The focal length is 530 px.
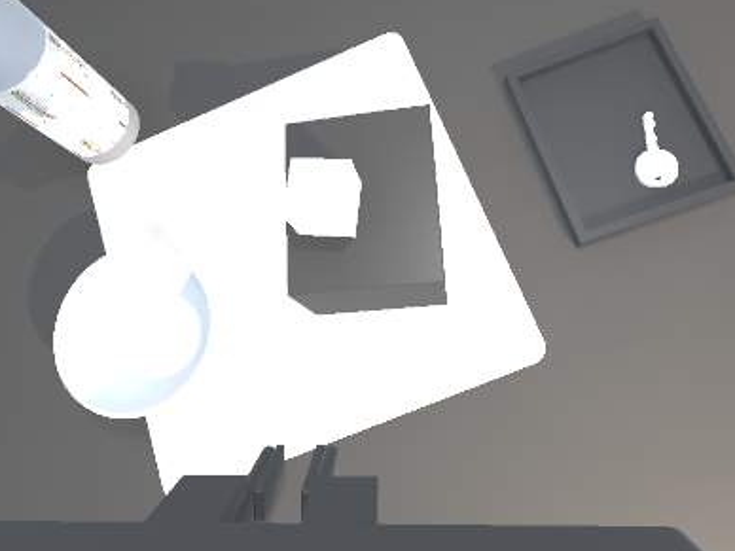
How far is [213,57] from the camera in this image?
0.46 m

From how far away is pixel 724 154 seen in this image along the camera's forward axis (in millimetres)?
350

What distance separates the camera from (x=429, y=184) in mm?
319

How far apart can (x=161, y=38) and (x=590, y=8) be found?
1.168 ft

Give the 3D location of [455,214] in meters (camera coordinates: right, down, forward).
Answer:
(0.065, -0.044, 0.383)

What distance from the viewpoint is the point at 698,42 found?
385mm

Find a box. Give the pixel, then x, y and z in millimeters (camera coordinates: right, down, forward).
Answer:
[385, 220], at (12, -33, 318)

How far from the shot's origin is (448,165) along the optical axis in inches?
15.50

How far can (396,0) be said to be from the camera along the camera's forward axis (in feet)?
1.44

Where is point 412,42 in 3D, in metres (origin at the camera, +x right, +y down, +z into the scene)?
(0.036, -0.186, 0.426)

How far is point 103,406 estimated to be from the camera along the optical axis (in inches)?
14.08

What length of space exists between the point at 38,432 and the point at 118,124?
247 millimetres

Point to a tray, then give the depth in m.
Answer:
[607,137], 0.376 m

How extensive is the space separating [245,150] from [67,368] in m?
0.21

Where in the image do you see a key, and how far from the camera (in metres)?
(654,159), 0.363 metres

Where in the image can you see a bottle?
(10,55)

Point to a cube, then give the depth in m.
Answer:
(322, 197), 0.290 m

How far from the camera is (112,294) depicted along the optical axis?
397 millimetres
